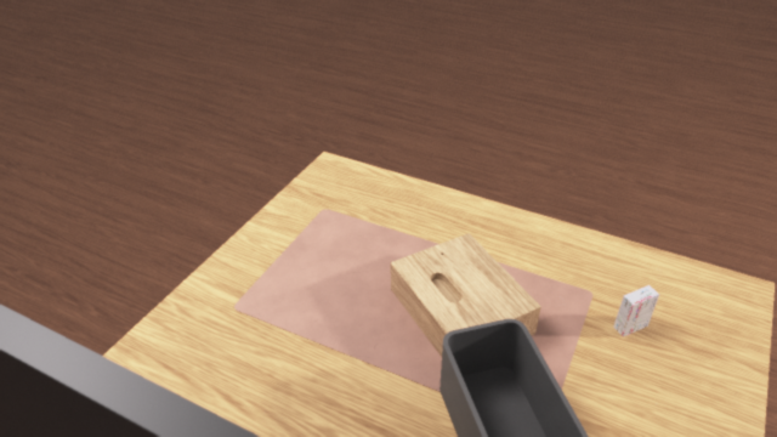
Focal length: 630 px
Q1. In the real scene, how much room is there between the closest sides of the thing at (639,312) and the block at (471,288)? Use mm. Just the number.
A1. 116

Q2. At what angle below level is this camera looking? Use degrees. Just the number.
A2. 39

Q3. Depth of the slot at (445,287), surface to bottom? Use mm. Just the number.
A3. 13

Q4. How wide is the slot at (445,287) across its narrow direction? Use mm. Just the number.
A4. 23

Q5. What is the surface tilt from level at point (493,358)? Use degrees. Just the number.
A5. 90

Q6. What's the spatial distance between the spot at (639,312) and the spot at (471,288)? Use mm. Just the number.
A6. 235

